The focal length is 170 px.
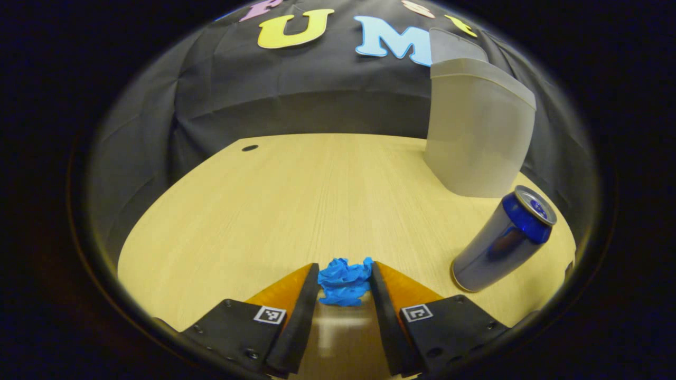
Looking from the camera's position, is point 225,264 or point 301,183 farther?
point 301,183

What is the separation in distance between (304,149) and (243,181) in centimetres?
21.0

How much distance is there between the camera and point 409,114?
0.550 metres

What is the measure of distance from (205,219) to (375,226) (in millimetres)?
269

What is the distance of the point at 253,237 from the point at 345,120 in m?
0.563

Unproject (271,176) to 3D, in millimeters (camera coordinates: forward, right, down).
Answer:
(329, -141, -43)

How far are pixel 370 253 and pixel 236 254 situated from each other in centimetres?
16.1

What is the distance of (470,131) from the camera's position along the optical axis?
193mm

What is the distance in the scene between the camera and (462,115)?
7.70 inches

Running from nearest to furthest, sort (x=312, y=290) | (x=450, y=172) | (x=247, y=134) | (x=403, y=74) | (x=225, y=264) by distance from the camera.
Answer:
(x=312, y=290) < (x=225, y=264) < (x=450, y=172) < (x=403, y=74) < (x=247, y=134)

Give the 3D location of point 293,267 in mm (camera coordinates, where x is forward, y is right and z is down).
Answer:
(160, -49, 89)

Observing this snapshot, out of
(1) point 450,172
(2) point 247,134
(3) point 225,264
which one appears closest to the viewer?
(3) point 225,264

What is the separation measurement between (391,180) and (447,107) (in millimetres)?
206

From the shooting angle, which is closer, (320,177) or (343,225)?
(343,225)

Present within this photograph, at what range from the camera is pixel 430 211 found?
23.4 cm

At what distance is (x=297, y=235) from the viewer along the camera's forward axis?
200 millimetres

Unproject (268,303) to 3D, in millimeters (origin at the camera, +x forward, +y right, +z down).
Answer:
(71, -41, 72)

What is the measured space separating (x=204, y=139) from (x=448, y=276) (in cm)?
100.9

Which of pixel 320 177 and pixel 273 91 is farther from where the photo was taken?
pixel 273 91

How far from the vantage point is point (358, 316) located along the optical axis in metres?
0.109

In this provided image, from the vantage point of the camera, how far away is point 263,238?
0.630 ft

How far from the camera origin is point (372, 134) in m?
0.620

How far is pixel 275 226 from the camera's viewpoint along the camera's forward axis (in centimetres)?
21.1
